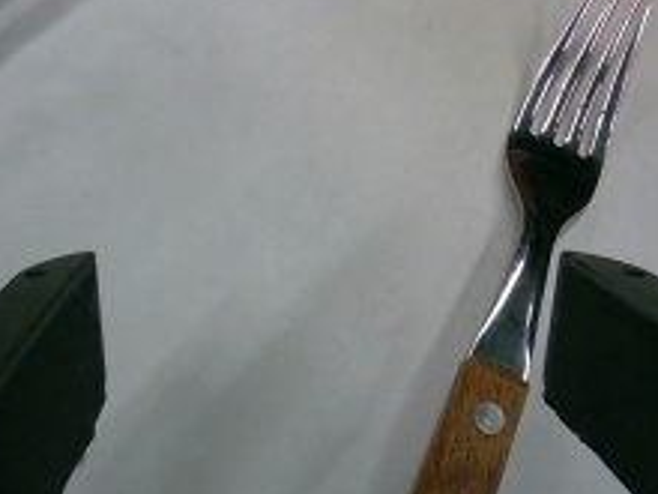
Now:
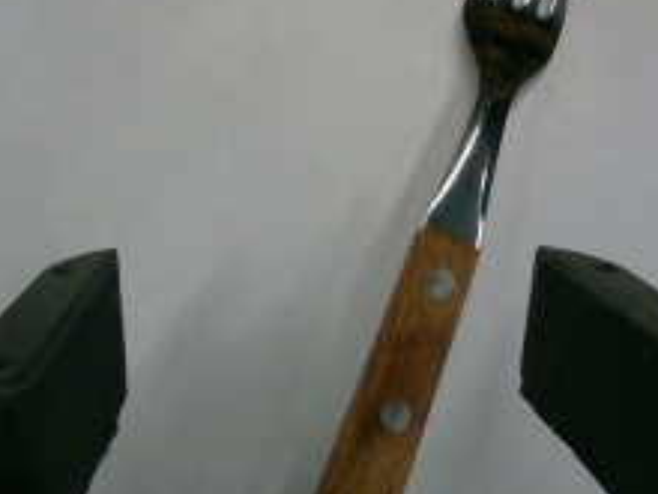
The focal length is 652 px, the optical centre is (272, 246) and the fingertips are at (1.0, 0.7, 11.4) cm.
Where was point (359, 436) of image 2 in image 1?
out of view
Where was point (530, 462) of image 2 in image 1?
out of view
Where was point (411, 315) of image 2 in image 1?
[458, 449]
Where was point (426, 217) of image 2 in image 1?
[473, 345]
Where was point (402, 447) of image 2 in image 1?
out of view
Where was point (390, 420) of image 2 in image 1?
out of view
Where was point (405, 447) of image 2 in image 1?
out of view
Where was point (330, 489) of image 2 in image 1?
out of view
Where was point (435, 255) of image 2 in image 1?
[483, 387]
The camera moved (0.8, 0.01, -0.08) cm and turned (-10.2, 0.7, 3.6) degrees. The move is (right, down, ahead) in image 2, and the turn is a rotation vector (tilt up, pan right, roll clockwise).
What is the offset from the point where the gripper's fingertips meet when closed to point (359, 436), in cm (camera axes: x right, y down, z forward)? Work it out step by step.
Same point in image 1: out of view, so can't triangulate
Depth ≈ 12.3 cm
Right of the camera = (x - centre x) · depth / focal length = (359 - 272) · 12.3 / 652 = 1.6 cm
Down from the camera = (y - centre y) · depth / focal length = (436 - 246) · 12.3 / 652 = 3.6 cm
Offset = (right, down, depth) - fingertips = (1.6, 3.6, 12.3) - (1.0, 0.7, 11.4) = (0.6, 2.9, 0.9) cm
Would closing now pinch that exact spot? no
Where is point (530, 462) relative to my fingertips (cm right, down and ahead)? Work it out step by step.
Same point in image 1: out of view, so can't triangulate
Depth ≈ 13.4 cm
Right of the camera = (x - centre x) · depth / focal length = (530 - 272) · 13.4 / 652 = 5.3 cm
Down from the camera = (y - centre y) · depth / focal length = (462 - 246) · 13.4 / 652 = 4.4 cm
Offset = (right, down, depth) - fingertips = (5.3, 4.4, 13.4) - (1.0, 0.7, 11.4) = (4.3, 3.7, 2.0) cm
Would closing now pinch that exact spot? no
